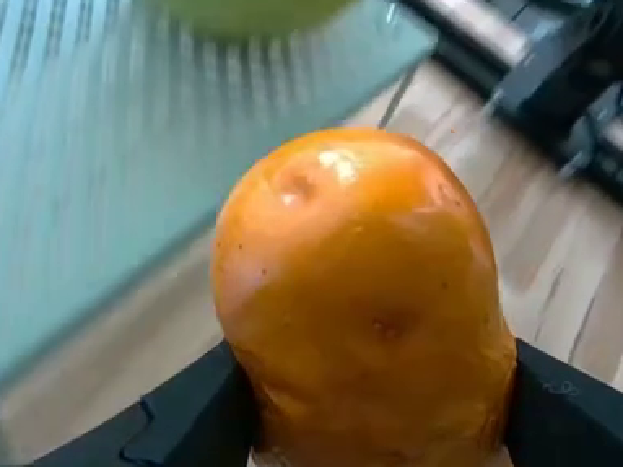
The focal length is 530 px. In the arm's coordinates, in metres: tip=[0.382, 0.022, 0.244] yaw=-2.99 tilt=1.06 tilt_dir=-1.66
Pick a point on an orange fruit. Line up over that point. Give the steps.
Orange fruit: at (365, 326)
Where the gripper would land: (373, 366)
Gap right in the image ≈ -0.016 m
Gap up in the image ≈ -0.009 m (as if seen from straight overhead; perspective puts the point's pixel above the landing spot)
Image right, in the arm's axes = (cos(yaw), sin(yaw)) = (cos(-2.99), sin(-2.99)) = (-0.989, -0.151)
Image up, in the arm's axes = (-sin(yaw), cos(yaw)) = (0.151, -0.989)
Move = gap right × image right + gap up × image up = -0.016 × (-0.989, -0.151) + (-0.009) × (0.151, -0.989) = (0.014, 0.011) m
New position = tip + move = (0.382, 0.022) + (0.014, 0.011) = (0.396, 0.033) m
Distance to move = √(0.014² + 0.011²) = 0.018 m
Lined up to begin with (within 0.02 m)? 0.018 < 0.02, so yes
